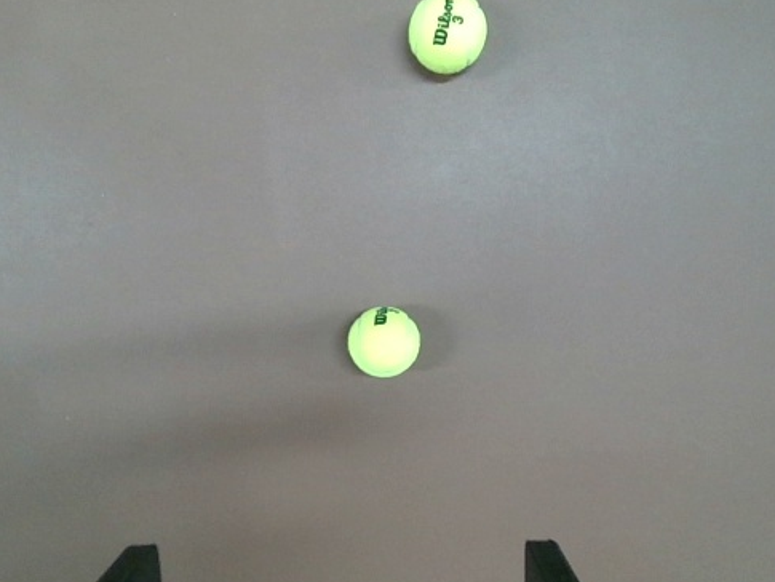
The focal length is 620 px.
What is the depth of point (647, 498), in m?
0.65
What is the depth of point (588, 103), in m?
0.58
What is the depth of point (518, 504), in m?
0.65
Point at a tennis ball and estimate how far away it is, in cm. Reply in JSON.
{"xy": [449, 21], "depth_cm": 51.7}
